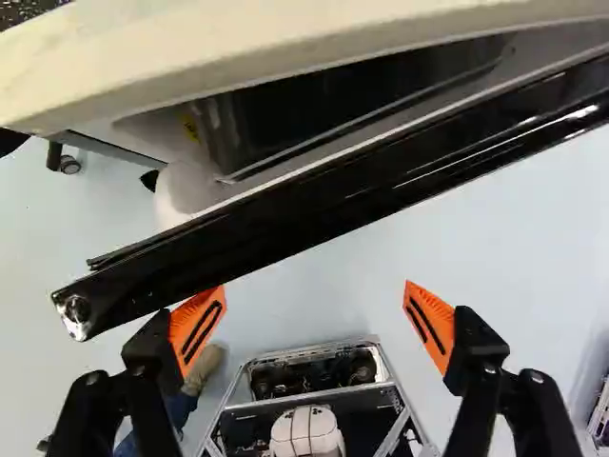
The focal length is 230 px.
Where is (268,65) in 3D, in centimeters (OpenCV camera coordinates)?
(-2.3, -8.9, 11.5)

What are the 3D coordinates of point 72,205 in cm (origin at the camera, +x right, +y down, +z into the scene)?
(-100.4, -14.1, 93.0)

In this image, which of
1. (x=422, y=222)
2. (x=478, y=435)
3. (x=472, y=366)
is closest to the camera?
(x=478, y=435)

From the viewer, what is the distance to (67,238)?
945 mm

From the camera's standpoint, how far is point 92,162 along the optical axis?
2.975ft

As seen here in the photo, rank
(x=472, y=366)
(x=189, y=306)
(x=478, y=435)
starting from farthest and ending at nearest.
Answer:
(x=189, y=306) > (x=472, y=366) > (x=478, y=435)

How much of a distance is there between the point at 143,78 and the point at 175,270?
0.334 feet

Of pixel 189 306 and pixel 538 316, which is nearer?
pixel 189 306

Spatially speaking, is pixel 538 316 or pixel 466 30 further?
pixel 538 316

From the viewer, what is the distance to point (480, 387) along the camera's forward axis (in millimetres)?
97

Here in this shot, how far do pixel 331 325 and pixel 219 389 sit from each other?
0.567 meters

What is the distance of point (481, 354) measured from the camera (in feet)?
0.360

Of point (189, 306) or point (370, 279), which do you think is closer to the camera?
point (189, 306)

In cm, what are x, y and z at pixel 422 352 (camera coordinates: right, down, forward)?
(46.7, 48.5, 96.5)

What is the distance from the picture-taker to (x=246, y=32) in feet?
0.344

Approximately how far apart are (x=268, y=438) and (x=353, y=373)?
1.171 ft

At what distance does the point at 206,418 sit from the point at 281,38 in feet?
4.420

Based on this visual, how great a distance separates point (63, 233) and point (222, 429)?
1034 millimetres

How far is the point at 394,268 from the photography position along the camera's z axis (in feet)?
3.075

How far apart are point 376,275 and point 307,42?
906 millimetres

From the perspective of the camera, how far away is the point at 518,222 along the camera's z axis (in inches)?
36.09

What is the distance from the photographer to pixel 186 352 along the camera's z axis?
5.10 inches

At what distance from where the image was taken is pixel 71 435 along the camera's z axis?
0.078m
